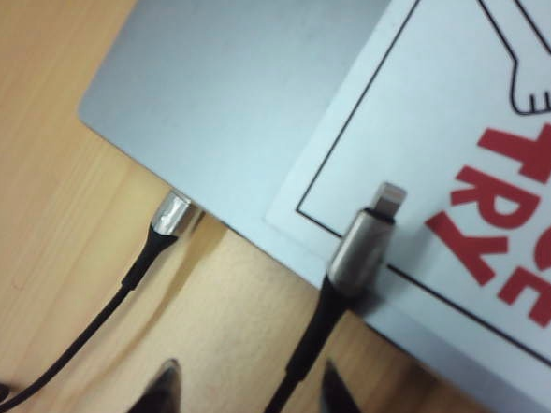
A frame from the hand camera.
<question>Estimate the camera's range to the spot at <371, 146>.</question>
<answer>10.9 cm</answer>
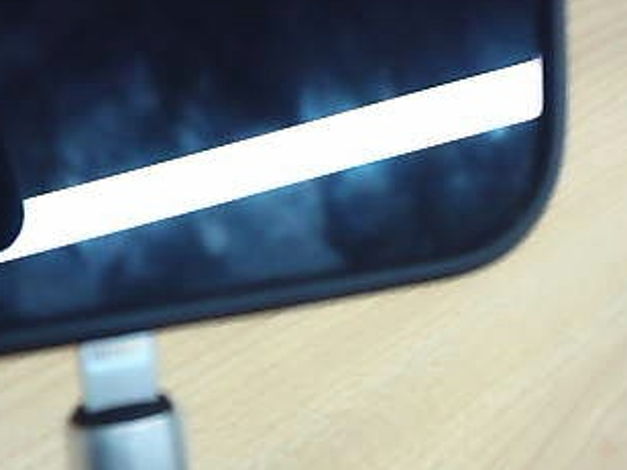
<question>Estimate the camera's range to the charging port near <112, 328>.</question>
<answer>6.8 cm</answer>
